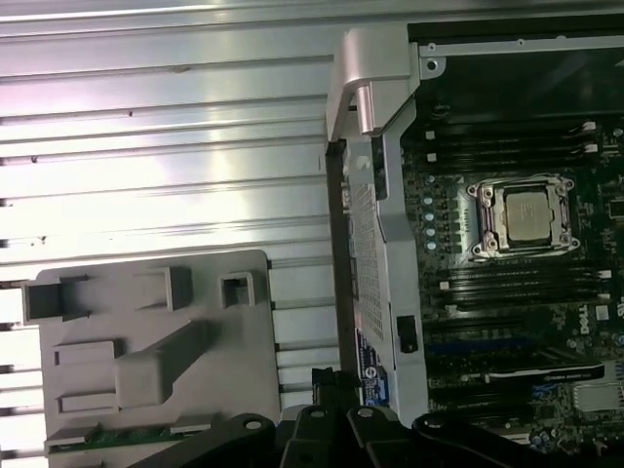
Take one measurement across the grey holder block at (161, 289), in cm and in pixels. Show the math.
Physical size ≈ 4.8 cm
Edge pixels: (141, 291), (192, 288)
Size in the image = √((192 - 141)² + (291 - 288)²) = 51 px
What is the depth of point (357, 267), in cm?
31.5
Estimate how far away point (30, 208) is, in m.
0.368
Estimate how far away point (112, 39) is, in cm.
37.6
